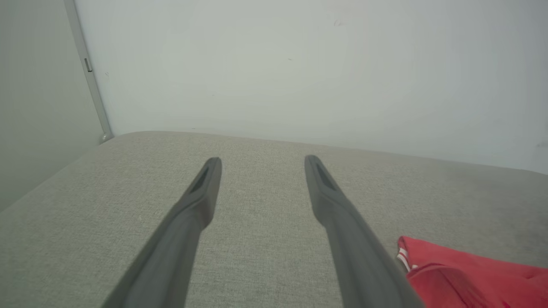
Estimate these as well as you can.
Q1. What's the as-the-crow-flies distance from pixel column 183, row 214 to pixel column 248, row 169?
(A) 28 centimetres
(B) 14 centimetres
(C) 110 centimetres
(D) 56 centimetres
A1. A

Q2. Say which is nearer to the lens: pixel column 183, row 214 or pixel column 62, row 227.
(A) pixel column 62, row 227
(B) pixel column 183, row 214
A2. B

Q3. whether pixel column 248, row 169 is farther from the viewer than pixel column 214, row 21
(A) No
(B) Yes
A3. A

